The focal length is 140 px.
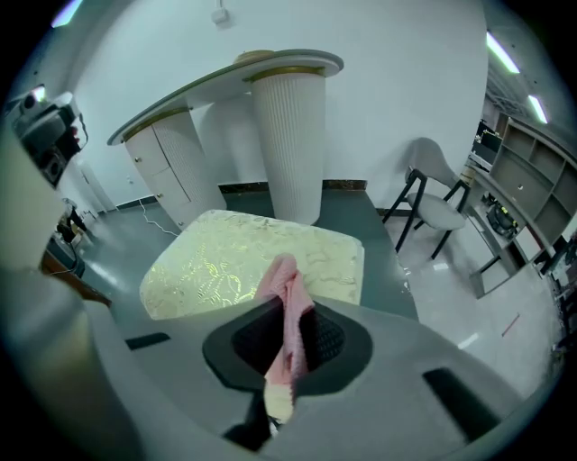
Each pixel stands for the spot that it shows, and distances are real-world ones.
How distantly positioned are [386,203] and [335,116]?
2.921 feet

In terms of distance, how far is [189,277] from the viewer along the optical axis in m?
0.164

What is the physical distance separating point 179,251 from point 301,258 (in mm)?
215

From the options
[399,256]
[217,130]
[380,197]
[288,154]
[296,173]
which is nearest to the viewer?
[288,154]

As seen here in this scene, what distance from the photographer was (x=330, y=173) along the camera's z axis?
0.983m

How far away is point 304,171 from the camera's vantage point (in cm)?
54.3

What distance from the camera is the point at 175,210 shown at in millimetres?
660

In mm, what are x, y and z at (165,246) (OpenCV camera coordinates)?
(-935, 152, 797)

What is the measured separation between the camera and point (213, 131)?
797mm

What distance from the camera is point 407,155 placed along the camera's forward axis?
0.777 metres

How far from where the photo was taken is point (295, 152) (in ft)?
1.580

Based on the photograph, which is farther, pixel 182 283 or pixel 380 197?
pixel 380 197

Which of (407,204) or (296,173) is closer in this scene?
(296,173)

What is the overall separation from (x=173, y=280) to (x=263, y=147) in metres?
0.549

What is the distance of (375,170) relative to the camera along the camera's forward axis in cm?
91.7

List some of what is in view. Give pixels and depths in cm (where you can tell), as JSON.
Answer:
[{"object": "seat", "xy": [225, 265], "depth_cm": 17.6}, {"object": "cloth", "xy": [287, 311]}, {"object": "chair", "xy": [433, 203]}, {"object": "column", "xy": [289, 136], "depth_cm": 43.6}]

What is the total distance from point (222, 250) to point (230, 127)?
990mm

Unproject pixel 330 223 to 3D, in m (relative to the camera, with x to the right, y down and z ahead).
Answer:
(0.249, -0.014, 0.818)
